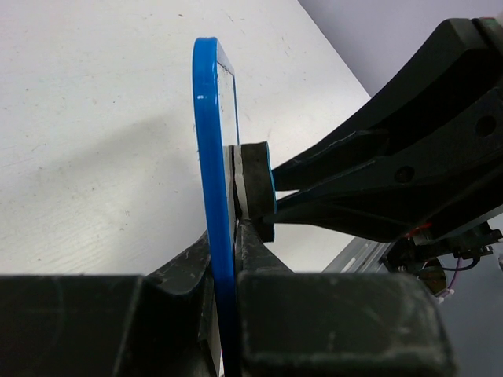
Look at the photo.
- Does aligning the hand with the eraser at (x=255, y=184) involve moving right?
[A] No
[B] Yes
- B
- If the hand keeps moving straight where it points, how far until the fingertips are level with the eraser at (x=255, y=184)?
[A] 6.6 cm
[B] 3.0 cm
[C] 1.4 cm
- C
